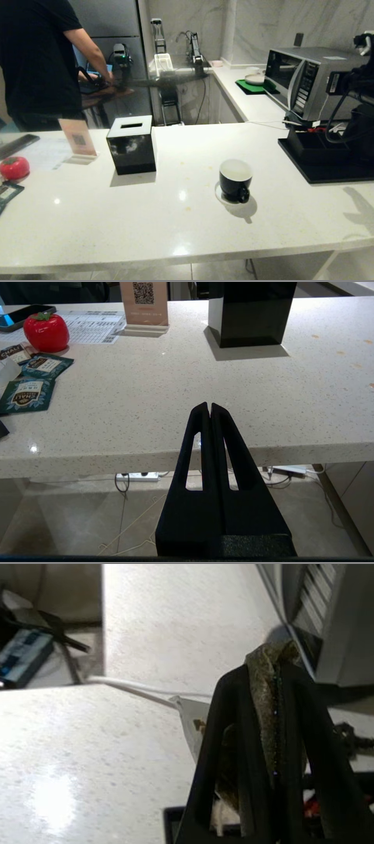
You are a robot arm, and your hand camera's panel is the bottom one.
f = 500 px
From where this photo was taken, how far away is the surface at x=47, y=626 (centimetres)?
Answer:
161.9 cm
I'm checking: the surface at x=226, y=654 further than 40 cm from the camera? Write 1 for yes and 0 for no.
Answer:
1
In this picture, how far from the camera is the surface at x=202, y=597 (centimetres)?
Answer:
70.7 cm
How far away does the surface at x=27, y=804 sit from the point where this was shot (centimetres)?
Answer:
46.2 cm
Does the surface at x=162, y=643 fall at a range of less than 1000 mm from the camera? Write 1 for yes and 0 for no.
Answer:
1
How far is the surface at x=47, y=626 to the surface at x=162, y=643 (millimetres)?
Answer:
1085 mm
